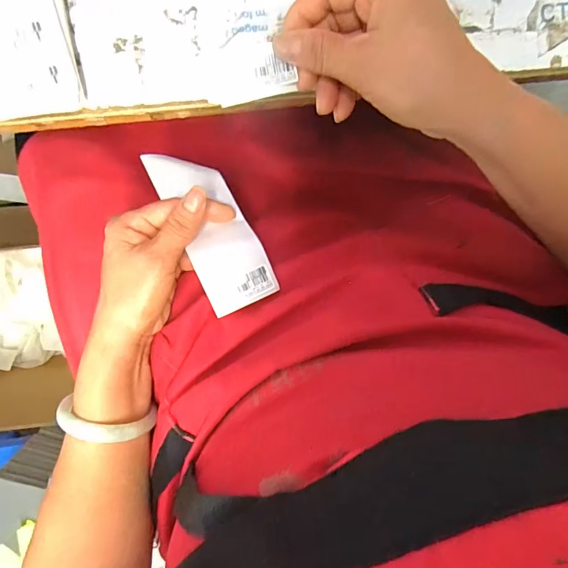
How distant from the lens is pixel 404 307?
0.860 ft

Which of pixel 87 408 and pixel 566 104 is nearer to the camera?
pixel 87 408

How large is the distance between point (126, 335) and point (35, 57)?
0.600 ft

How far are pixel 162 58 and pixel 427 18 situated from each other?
0.175 meters

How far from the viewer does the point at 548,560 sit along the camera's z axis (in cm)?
12.6

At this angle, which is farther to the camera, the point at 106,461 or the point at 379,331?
the point at 106,461

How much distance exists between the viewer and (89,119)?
0.287m

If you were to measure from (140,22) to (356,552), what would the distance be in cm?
33.1

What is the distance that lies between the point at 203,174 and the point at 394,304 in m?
0.183

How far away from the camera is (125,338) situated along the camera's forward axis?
0.282m

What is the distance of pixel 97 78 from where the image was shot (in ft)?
0.911

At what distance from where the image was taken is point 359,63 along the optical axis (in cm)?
22.9

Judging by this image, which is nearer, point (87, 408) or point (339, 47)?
point (339, 47)

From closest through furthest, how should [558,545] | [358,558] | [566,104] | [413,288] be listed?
[558,545] < [358,558] < [413,288] < [566,104]

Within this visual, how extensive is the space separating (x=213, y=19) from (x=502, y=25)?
21.2cm

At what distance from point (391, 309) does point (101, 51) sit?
0.857 ft

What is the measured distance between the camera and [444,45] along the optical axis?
0.208 m

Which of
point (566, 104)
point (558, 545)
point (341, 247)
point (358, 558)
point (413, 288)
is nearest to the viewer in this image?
point (558, 545)

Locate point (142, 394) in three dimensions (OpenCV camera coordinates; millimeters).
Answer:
(-110, 86, 315)

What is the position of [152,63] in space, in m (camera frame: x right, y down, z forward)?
(-0.091, -0.152, 0.281)

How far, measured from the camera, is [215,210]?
0.305 metres

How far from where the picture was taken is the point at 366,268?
0.964 feet

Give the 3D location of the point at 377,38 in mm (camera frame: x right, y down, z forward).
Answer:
(51, -133, 219)
